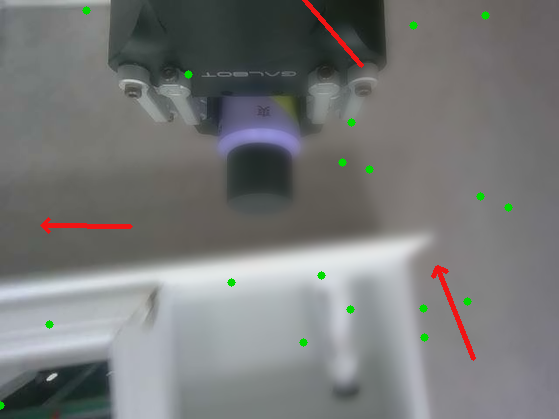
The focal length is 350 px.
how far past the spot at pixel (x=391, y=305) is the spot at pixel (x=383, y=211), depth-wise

7.6cm

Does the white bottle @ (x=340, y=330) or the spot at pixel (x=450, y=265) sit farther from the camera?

the spot at pixel (x=450, y=265)

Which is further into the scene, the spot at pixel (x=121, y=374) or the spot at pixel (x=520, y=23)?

the spot at pixel (x=520, y=23)

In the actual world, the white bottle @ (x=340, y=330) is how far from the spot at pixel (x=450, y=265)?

19.6cm

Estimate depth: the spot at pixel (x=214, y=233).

44.0cm

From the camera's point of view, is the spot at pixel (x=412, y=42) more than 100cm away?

no

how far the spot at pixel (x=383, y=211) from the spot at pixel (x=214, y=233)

22.7cm

